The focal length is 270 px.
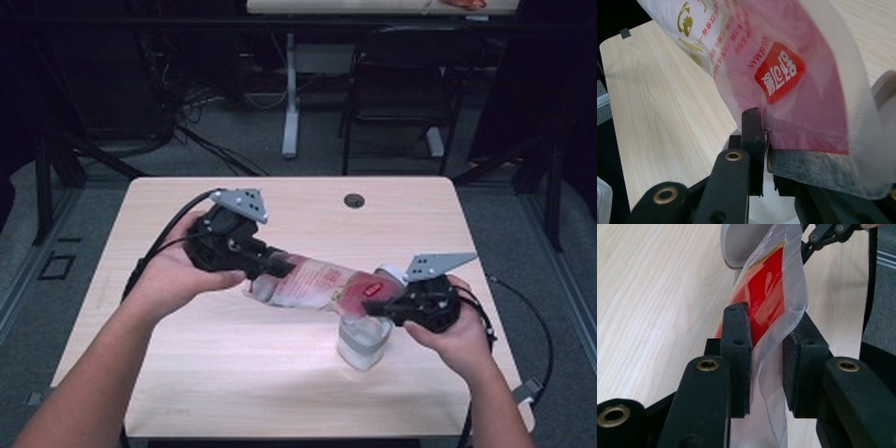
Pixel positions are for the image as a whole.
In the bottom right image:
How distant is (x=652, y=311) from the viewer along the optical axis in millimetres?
381

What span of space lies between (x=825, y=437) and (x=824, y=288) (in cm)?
38.0

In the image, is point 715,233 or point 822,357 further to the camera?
point 715,233

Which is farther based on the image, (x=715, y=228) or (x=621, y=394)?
(x=715, y=228)

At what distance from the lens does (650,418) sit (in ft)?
0.221

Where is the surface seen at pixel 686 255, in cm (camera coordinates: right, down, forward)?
(-9.8, -13.2, 42.8)

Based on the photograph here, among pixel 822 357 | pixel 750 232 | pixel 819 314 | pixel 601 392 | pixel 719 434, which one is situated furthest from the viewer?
pixel 819 314

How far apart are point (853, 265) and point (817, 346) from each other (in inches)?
16.76

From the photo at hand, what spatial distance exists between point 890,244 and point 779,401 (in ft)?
4.908

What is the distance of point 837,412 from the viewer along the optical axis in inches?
2.74

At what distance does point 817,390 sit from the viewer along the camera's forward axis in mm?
88

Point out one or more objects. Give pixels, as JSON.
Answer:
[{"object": "bag", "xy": [773, 294]}]

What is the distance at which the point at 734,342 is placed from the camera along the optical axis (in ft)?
0.286

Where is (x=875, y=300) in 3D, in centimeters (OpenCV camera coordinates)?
(57.0, -15.5, 117.4)

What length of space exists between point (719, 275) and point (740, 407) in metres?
0.353

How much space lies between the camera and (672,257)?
16.68 inches

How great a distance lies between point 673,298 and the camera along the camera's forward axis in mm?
393

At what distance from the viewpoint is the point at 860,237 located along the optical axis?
0.485 m
